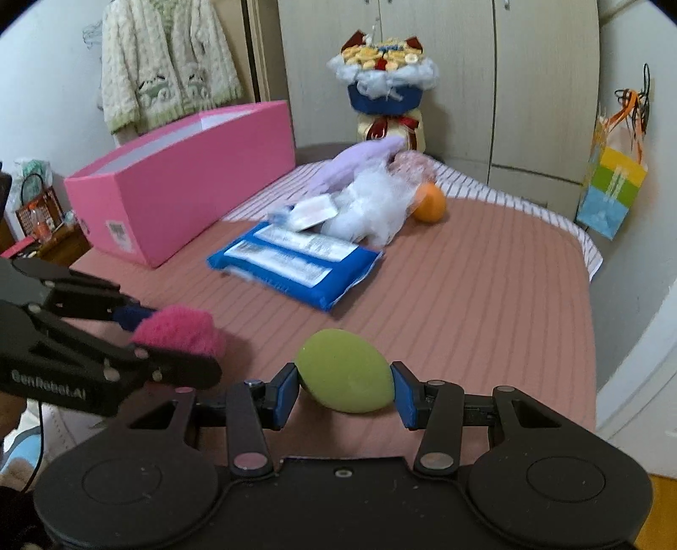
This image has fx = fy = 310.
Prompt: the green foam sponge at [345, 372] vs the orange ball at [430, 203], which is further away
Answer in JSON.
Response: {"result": "orange ball"}

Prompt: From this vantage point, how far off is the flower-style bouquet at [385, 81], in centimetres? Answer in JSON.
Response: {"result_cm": 61}

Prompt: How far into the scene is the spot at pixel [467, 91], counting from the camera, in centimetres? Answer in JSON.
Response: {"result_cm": 76}

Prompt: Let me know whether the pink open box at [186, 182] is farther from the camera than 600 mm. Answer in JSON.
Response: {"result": false}

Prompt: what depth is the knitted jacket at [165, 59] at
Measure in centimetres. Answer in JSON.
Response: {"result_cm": 74}

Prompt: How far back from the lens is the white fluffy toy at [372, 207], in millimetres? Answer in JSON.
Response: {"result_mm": 258}

